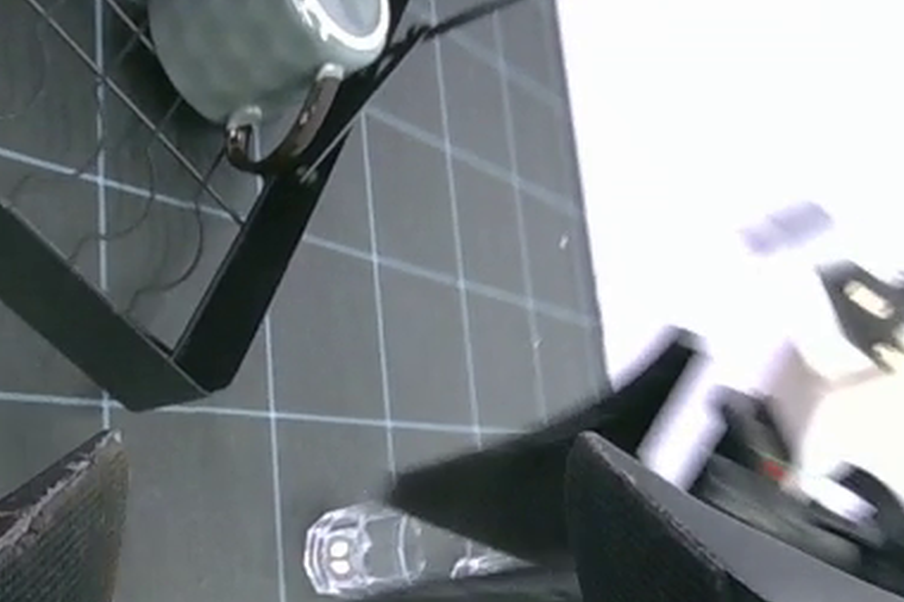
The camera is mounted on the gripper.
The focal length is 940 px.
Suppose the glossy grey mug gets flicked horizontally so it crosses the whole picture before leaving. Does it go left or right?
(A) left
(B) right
B
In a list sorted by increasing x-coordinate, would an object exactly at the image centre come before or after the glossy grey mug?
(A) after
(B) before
A
